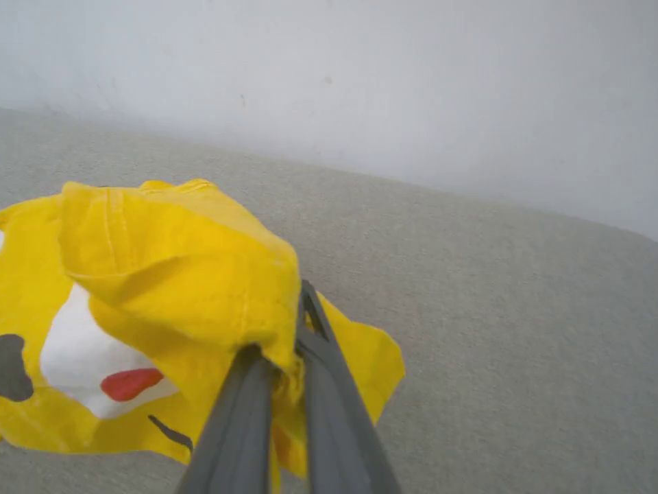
Query: Give me the depth of the point at (641, 162).
Result: 45.3 cm
Query: Give me the depth of the point at (528, 27).
Result: 36.2 cm
Query: Give me the depth of the point at (315, 44).
Result: 40.6 cm
Query: Give me the depth of the point at (385, 162).
Result: 52.0 cm
Query: Give me the depth of the point at (400, 312).
Result: 25.4 cm
Query: Give me the depth of the point at (549, 49).
Result: 37.5 cm
Query: Quick one: depth of the point at (458, 331)?
Result: 25.1 cm
Query: Determine the distance from the point at (528, 27) to the point at (400, 312).
Result: 33.2 cm
